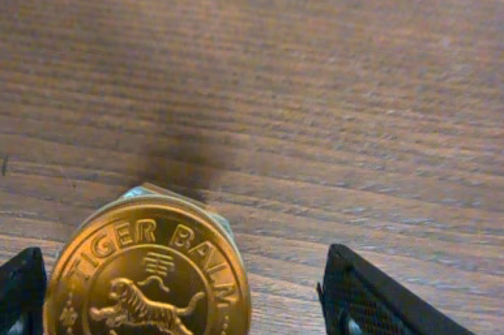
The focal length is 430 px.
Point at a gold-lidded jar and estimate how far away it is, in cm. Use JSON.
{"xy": [149, 286], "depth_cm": 8.5}
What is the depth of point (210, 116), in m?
0.14
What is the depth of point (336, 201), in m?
0.13
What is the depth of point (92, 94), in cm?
13.7
